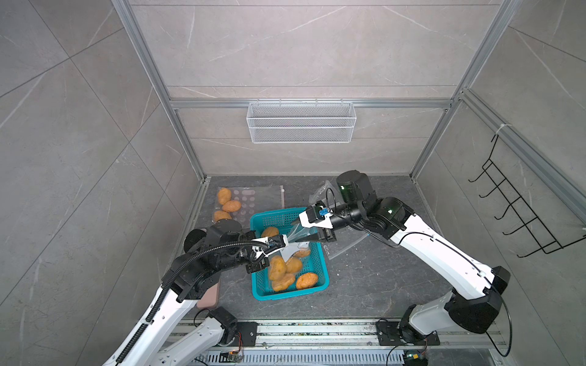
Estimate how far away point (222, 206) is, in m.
1.06
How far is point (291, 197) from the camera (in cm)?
114.3
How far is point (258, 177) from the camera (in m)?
1.23
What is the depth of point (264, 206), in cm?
110.2
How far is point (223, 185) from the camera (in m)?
1.20
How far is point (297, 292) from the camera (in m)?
0.76
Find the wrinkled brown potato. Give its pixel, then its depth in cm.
(224, 194), 108.5 cm
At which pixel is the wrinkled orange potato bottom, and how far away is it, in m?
(307, 280), 0.809 m
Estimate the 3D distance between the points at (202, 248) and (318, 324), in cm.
53.9
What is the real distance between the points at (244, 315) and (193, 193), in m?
0.72
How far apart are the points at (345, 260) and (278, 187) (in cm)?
50.1
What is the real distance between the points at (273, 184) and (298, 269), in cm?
50.7
